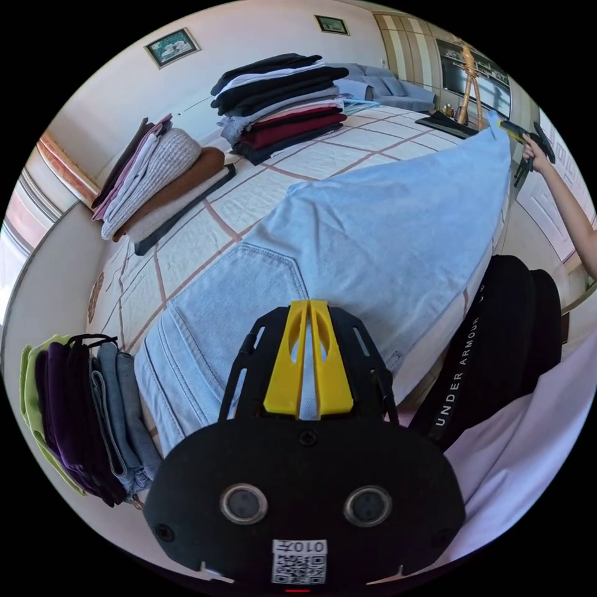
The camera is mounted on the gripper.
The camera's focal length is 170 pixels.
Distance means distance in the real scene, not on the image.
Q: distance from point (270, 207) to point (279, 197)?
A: ~1.5in.
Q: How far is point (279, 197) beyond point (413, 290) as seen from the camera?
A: ~6.6in.
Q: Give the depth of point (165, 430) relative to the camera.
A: ~6.6in.
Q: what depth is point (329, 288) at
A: ~8.9in.
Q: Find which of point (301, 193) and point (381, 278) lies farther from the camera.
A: Point (301, 193).
